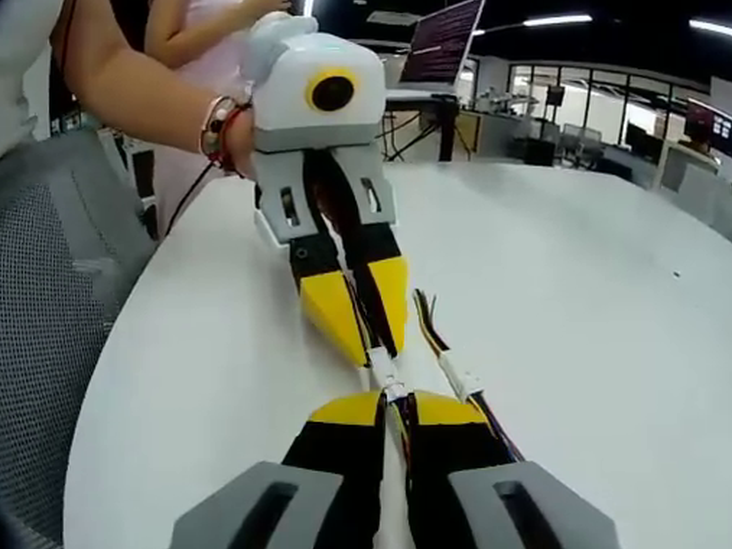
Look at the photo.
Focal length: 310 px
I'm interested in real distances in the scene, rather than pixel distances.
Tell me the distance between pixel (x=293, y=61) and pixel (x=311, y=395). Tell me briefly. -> Estimated: 0.172 m.
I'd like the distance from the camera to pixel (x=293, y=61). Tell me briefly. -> 0.122 m from the camera.
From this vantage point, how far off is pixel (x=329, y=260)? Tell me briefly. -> 0.149 m from the camera.
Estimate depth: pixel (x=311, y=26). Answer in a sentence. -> Its depth is about 0.137 m.
